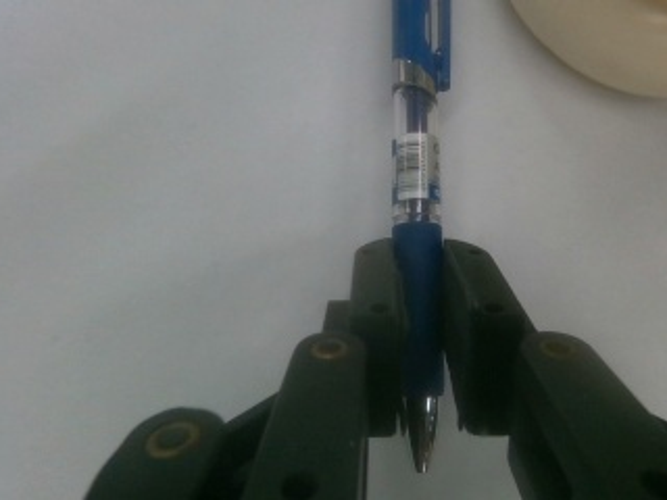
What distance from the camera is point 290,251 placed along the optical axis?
0.118 meters

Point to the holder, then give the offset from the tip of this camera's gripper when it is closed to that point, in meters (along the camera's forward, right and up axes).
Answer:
(663, 40), offset (-0.007, 0.061, 0.059)

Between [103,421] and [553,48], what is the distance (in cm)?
15.4

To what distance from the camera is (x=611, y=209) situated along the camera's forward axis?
0.124m

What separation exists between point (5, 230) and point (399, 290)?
0.323 ft

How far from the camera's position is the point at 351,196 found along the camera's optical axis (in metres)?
0.121

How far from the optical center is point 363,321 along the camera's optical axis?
7.2cm

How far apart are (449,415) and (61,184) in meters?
0.113

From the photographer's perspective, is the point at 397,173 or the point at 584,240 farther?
the point at 584,240

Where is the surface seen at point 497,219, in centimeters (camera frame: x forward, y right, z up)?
(12.2, 4.6, 0.8)

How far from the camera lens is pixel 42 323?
0.113m

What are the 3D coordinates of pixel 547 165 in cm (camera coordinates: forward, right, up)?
(12.5, 6.2, 2.4)

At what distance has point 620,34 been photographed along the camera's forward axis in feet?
0.351

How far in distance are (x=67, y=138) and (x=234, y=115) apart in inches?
1.64

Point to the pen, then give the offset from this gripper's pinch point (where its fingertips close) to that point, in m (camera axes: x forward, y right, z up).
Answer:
[417,157], offset (-0.017, -0.003, 0.026)

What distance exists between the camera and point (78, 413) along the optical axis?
0.362 feet

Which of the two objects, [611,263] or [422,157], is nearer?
[422,157]

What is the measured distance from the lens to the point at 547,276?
0.120 m
